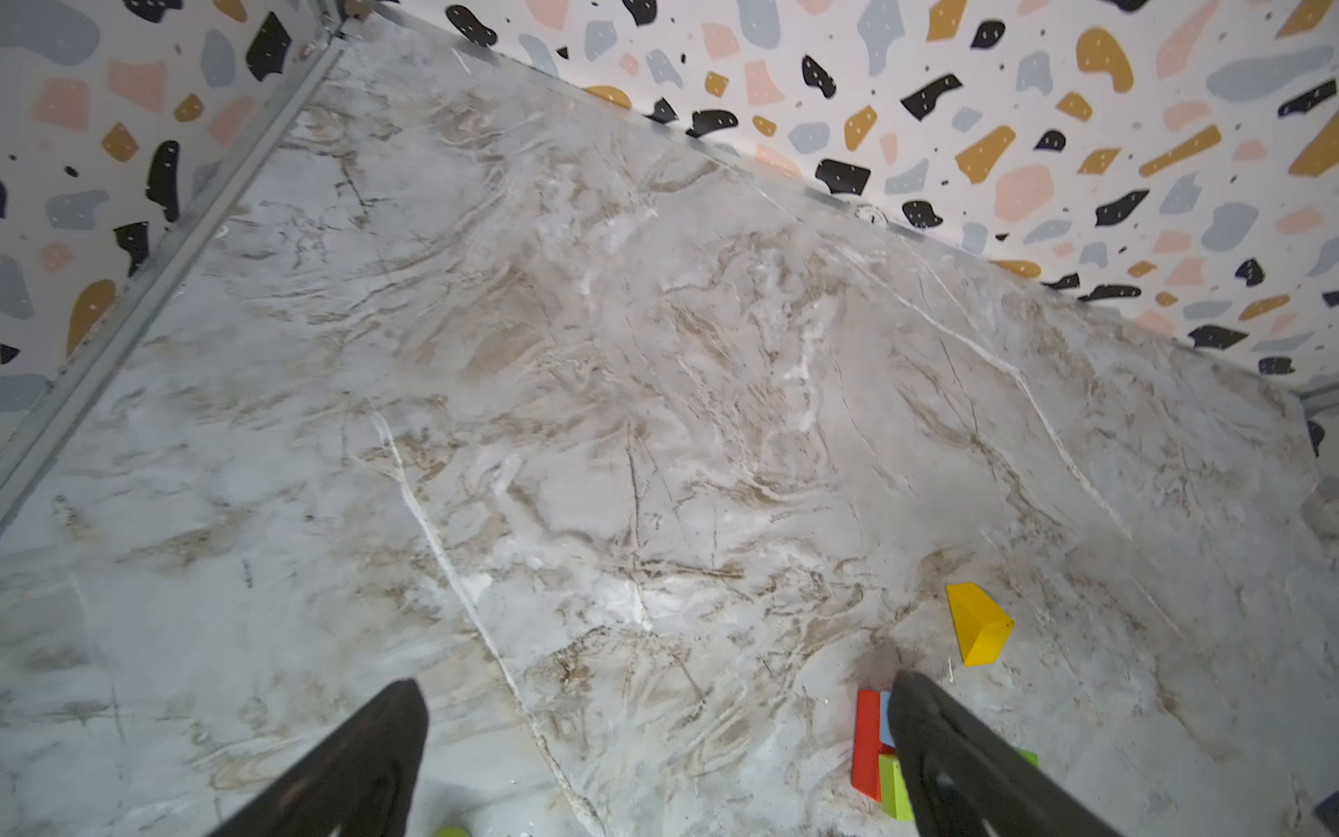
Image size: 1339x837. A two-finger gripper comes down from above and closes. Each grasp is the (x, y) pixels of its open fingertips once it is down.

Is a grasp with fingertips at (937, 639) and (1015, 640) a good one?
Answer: Yes

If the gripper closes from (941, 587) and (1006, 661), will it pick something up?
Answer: No

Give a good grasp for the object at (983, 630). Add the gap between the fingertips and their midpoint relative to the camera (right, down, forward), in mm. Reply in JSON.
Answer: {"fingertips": [[934, 631], [1008, 603]], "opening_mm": 79, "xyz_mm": [249, 133, 379]}

